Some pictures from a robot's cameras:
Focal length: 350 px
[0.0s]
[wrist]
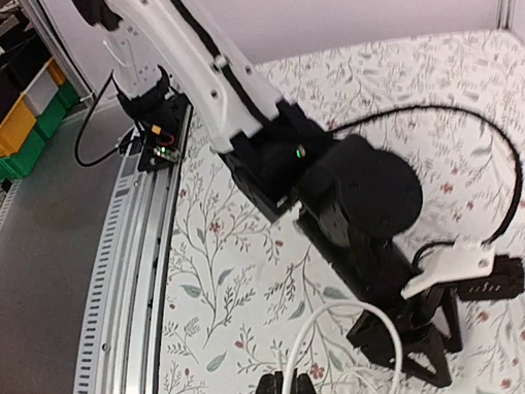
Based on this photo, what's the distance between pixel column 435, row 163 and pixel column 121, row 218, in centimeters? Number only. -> 47.4
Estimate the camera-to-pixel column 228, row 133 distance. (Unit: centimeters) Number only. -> 26.1
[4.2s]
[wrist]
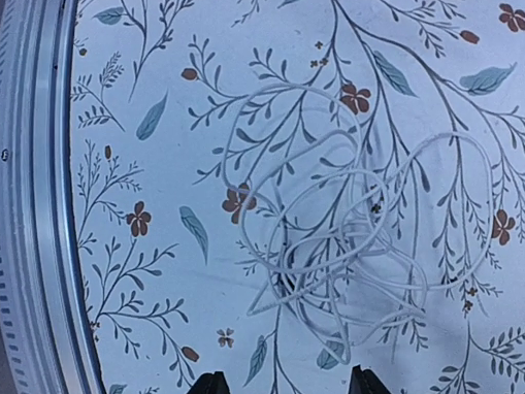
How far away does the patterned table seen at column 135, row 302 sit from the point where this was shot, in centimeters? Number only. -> 19.0
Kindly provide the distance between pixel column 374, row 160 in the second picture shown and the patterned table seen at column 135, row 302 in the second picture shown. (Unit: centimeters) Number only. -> 15.1
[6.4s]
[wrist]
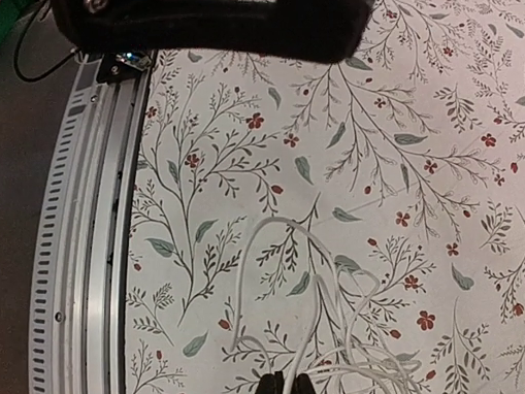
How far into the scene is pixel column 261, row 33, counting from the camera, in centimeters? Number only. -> 6.3
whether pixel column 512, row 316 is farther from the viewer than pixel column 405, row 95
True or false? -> False.
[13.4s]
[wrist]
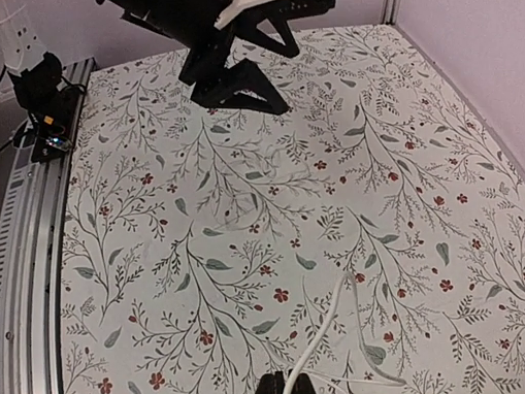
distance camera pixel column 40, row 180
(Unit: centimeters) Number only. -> 50.3
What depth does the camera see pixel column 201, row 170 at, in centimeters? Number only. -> 49.4
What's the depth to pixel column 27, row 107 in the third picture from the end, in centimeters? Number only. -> 23.9
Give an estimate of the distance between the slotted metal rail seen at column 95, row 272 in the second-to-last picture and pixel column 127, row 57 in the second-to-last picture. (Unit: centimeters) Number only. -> 27.4
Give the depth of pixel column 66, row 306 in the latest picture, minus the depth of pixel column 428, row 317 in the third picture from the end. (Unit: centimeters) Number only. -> 24.4
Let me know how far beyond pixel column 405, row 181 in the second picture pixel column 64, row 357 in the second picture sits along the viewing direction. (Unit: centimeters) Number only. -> 6.8
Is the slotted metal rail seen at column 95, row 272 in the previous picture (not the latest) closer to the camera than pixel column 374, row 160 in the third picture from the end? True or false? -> False.
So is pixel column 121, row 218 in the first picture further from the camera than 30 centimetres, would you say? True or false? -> True.
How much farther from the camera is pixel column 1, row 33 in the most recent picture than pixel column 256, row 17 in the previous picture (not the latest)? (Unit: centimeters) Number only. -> 32.0
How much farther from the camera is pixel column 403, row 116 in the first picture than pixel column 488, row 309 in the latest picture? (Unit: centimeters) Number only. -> 15.5
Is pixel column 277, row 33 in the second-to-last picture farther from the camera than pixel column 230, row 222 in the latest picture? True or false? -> False.
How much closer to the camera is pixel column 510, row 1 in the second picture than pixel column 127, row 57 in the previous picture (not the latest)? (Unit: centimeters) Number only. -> 28.8
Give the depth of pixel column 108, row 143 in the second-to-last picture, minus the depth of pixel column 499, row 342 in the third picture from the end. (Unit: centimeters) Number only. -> 26.6
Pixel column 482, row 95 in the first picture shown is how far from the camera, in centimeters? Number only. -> 49.2
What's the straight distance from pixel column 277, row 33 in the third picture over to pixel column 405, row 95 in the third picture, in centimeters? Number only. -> 33.2
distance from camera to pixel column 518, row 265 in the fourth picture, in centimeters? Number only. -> 37.9
